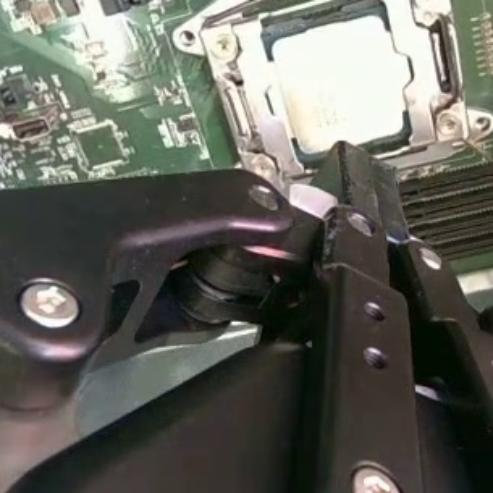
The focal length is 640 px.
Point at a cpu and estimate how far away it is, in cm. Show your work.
Pixel: (337, 91)
Edge pixels: (282, 98), (410, 69)
Size in pixels = sqrt((410 - 282)^2 + (98 - 69)^2) = 131 px
Physical size: about 4.5 cm
Distance from the camera = focal length * physical size / size in pixels = 640 * 4.5 / 131 = 22.0 cm
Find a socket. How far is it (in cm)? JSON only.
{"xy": [228, 73], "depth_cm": 22.6}
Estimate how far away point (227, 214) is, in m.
0.106
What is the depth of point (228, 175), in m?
0.117
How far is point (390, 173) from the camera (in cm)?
16.0
